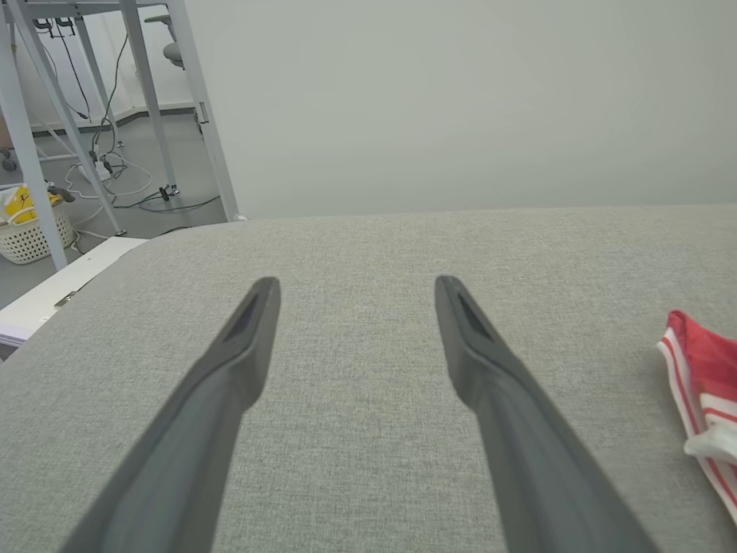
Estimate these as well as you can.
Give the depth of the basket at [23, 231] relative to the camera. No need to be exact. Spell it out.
One hundred twelve centimetres

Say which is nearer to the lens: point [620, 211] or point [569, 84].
Point [620, 211]

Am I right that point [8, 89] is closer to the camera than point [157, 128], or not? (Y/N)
Y

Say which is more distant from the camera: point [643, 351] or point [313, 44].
Point [313, 44]

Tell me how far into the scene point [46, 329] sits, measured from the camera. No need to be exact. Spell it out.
Thirty-four centimetres

